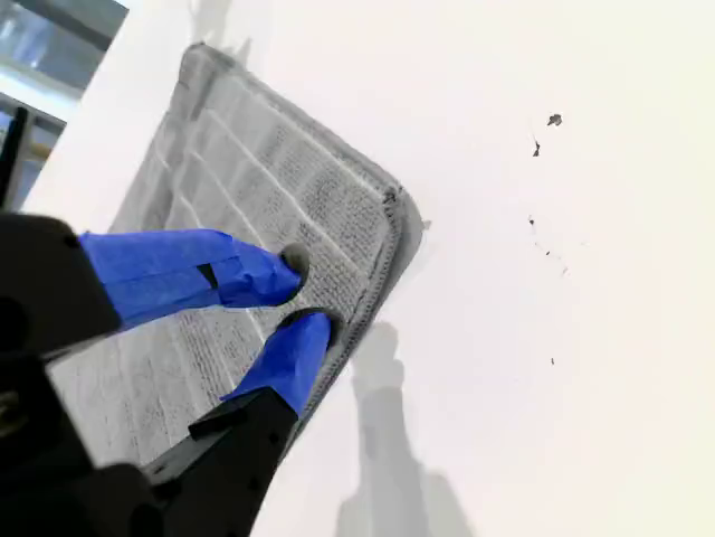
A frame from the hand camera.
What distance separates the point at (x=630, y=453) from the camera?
10.6 cm.
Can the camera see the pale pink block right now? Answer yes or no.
No.
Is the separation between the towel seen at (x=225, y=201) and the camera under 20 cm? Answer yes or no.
No.
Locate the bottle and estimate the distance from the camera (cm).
Can't see any bottle.
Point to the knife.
No knife in this image.
